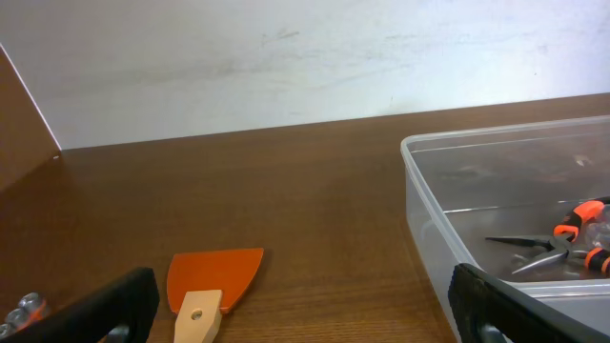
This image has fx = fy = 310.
* **TCP advance needed to reach the pliers:** 15.6 cm.
* **L/R of the pliers w.r.t. gripper:** Right.
